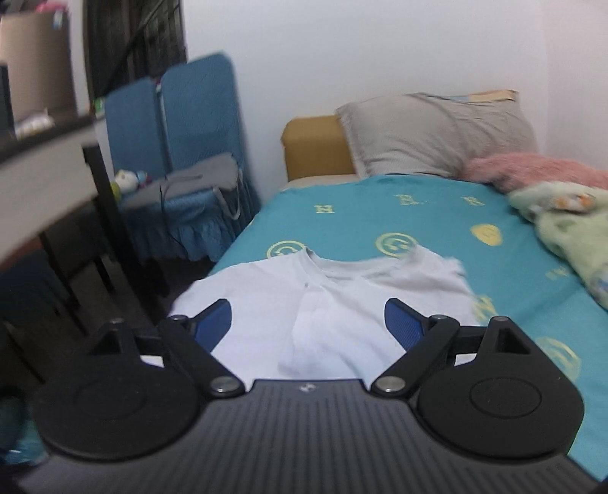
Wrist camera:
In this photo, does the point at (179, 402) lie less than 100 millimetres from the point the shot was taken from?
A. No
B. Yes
B. Yes

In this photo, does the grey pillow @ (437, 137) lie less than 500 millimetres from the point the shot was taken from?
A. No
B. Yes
A. No

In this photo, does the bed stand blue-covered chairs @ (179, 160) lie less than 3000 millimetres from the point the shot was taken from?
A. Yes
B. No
A. Yes

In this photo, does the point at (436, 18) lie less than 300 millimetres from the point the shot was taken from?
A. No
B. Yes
A. No

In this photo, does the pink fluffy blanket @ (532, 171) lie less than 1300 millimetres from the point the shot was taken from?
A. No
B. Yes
B. Yes

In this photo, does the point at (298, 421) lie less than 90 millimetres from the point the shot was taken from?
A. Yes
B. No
A. Yes

